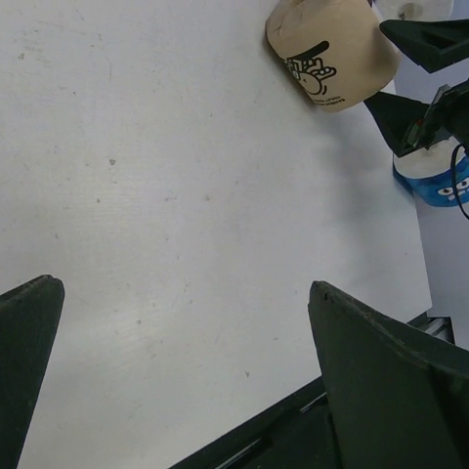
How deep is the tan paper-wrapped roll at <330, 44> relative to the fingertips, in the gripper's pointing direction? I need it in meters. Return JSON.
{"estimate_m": 0.323}

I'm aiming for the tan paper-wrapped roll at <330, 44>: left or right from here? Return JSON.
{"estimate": "right"}

